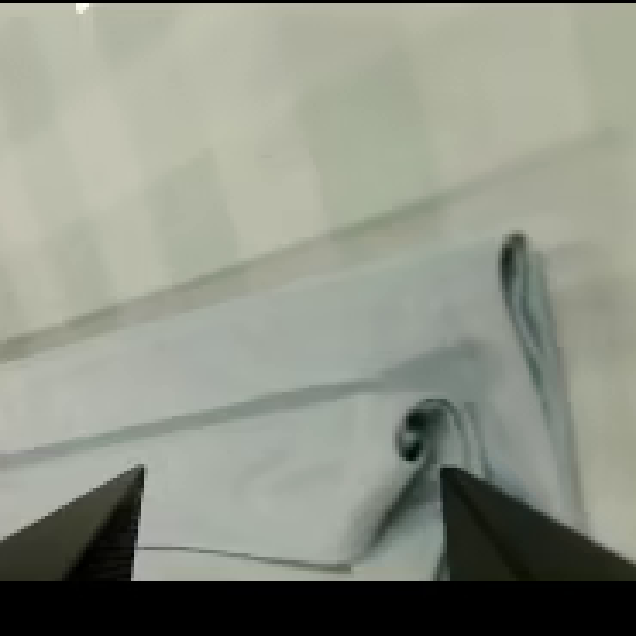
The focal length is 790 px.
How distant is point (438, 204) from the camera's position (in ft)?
0.674

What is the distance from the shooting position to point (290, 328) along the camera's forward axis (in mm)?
252

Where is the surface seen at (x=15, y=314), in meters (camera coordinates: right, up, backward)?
(-0.147, 0.002, -0.377)

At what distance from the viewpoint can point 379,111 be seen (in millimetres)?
209

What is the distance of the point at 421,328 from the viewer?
218mm

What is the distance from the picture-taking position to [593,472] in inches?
7.74

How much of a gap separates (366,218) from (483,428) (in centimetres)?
6.6

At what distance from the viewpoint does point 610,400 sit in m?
0.189

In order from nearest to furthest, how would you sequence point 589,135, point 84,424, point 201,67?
point 589,135
point 201,67
point 84,424

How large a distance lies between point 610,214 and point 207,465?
0.182 m

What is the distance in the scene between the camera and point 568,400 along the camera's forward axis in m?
0.195

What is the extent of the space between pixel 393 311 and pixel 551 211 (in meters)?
0.054

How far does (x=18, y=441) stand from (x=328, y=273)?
24.1 centimetres

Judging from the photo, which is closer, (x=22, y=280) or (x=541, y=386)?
(x=541, y=386)

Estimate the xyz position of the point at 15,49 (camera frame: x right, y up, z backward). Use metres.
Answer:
(-0.121, 0.107, -0.314)

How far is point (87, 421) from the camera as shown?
1.151 feet

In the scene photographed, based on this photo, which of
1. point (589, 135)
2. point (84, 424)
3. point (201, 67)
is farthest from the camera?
point (84, 424)

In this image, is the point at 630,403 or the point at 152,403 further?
the point at 152,403

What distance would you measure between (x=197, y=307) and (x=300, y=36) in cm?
10.4

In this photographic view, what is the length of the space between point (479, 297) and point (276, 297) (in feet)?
0.243

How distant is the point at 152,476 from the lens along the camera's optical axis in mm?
329

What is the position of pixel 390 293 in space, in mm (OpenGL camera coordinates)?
(20, 7, -222)

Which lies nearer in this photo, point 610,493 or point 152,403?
point 610,493
